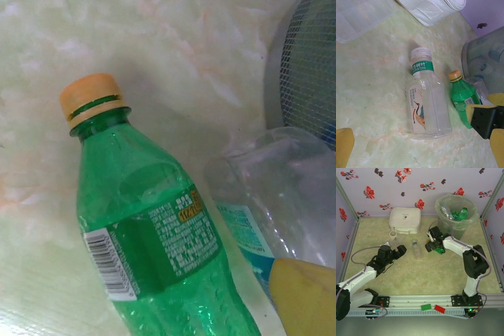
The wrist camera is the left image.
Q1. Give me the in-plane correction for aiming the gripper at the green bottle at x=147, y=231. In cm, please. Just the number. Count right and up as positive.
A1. (0.6, 0.6)

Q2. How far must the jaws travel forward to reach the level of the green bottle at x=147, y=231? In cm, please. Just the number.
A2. 1.6

